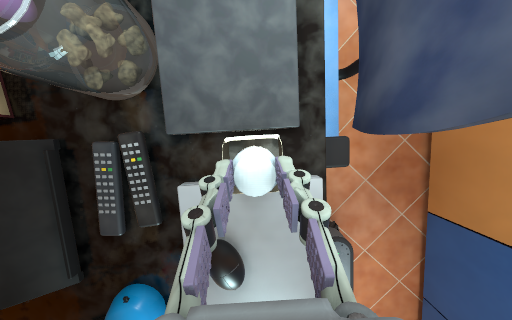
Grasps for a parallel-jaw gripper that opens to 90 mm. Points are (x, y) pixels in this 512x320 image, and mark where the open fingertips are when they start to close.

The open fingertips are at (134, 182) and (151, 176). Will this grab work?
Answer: No

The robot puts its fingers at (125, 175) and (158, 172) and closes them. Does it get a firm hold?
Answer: Yes

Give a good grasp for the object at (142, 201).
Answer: [[126, 182], [160, 174]]

